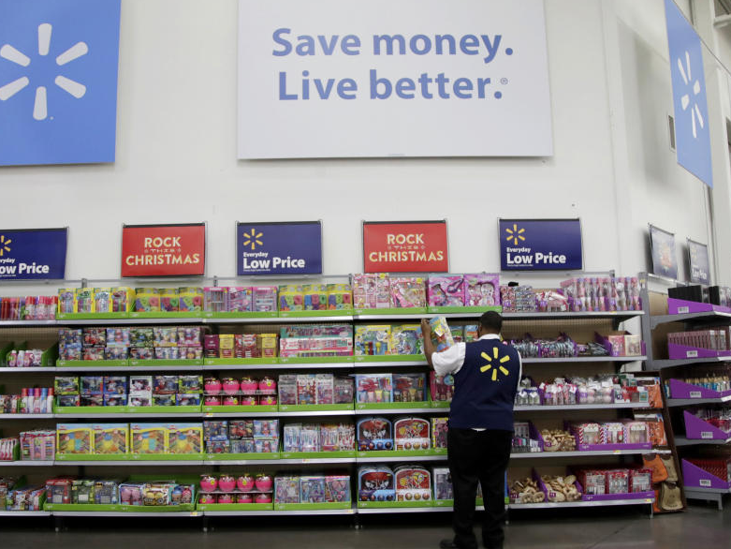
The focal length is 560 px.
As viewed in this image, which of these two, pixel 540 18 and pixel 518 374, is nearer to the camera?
pixel 518 374

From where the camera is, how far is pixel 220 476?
4.74m

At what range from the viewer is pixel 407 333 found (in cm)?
489

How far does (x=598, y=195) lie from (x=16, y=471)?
20.5 feet

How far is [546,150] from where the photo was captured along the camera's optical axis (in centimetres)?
568

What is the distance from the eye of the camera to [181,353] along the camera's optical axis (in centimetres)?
480

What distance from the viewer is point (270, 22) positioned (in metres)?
5.59

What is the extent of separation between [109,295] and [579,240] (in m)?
4.50

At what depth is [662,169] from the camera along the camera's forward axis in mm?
6808

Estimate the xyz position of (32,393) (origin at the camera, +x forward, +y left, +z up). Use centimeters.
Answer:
(481, 296, -106)

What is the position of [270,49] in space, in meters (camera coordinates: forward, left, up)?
(5.57, 0.97, 2.28)

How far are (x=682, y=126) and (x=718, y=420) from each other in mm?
3009

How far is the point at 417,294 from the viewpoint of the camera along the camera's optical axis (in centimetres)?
501

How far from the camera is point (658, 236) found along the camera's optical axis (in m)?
6.31

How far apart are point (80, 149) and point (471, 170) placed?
154 inches

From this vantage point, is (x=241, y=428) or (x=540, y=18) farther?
(x=540, y=18)

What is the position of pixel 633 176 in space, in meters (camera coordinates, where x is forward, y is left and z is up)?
(6.12, -2.84, 1.04)

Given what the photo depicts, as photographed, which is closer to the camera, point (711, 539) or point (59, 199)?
point (711, 539)

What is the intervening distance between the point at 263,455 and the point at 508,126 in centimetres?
390

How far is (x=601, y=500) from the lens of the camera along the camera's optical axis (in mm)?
4908

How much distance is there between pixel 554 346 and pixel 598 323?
89 centimetres
